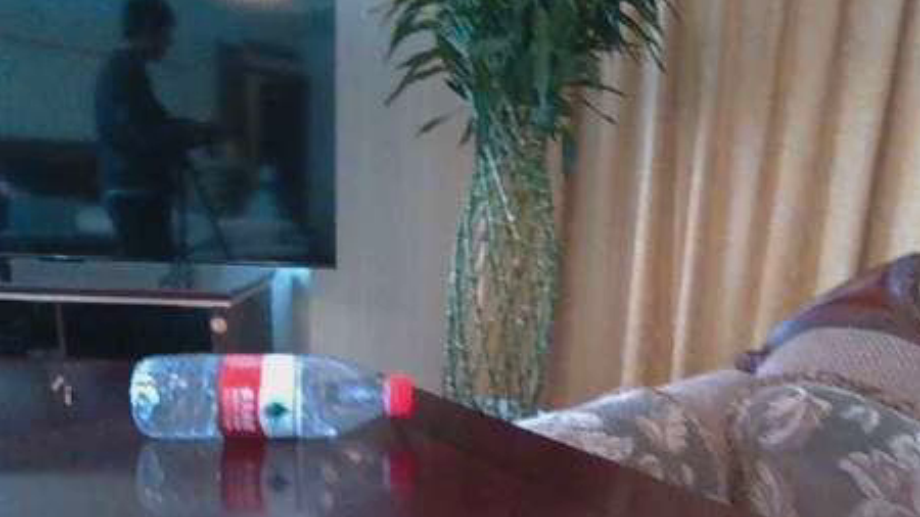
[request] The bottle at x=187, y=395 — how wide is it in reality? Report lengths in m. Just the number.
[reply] 0.064
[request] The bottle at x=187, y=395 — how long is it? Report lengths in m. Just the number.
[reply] 0.205
